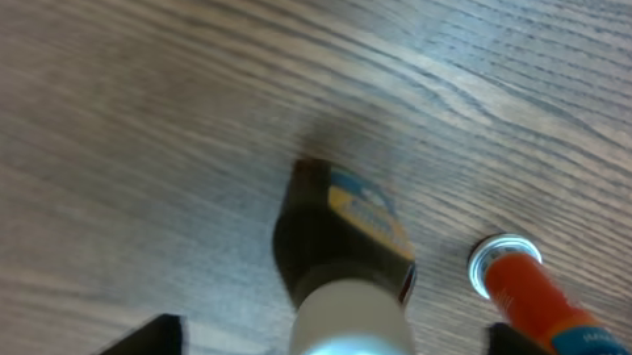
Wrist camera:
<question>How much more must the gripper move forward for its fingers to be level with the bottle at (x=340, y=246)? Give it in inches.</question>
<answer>1.2 inches</answer>
